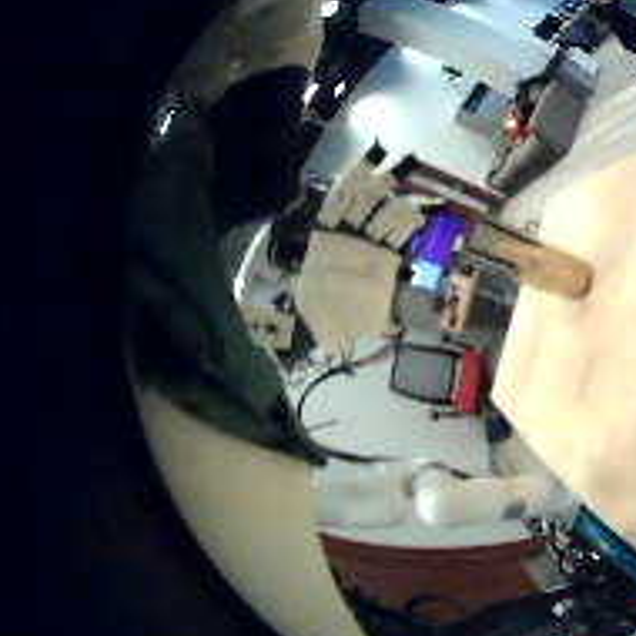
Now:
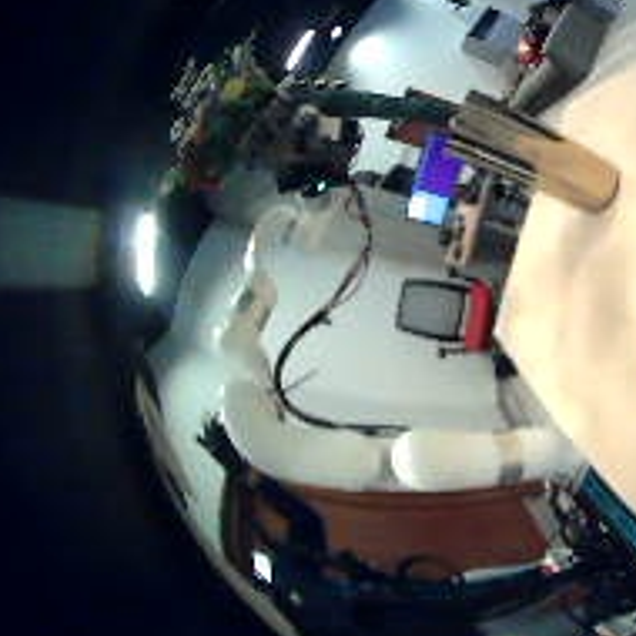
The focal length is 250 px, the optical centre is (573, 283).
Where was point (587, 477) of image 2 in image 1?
[579, 515]
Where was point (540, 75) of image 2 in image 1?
[526, 149]
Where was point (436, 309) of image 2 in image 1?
[429, 373]
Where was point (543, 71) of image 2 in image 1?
[529, 146]
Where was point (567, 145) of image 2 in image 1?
[547, 249]
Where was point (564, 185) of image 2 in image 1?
[546, 280]
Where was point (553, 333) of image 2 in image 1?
[545, 396]
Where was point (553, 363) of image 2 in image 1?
[546, 421]
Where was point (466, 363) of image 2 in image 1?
[459, 426]
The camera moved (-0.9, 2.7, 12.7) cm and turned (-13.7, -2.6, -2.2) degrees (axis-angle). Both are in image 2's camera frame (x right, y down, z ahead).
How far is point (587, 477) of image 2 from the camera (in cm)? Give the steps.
In image 1: (579, 515)
Lens distortion: too large to triangulate
Depth by eye: about 38.5 cm
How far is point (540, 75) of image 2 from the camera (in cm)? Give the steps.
In image 1: (526, 149)
Lens distortion: too large to triangulate
Depth by eye: about 227.1 cm
